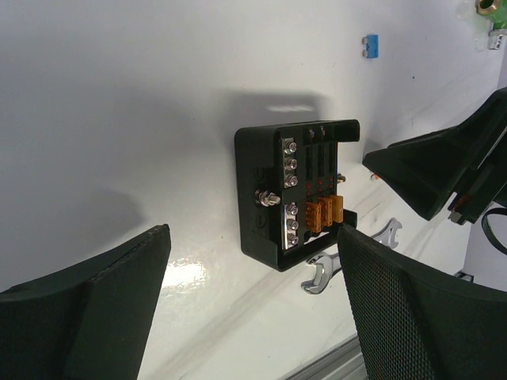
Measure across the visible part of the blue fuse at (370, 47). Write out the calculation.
Physical span ≈ 1.9 cm
Edge pixels: (370, 34), (370, 58)
Apparent span = 58 - 34 = 24 px
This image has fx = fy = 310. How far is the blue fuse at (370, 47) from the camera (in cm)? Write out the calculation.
Distance from the camera = focal length * physical span / apparent span = 310 * 1.9 / 24 = 24.5 cm
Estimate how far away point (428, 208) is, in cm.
24.5
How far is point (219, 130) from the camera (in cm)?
18.1
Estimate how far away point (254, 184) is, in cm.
18.6
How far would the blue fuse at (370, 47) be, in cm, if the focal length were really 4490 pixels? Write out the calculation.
Distance from the camera = focal length * physical span / apparent span = 4490 * 1.9 / 24 = 355.5 cm
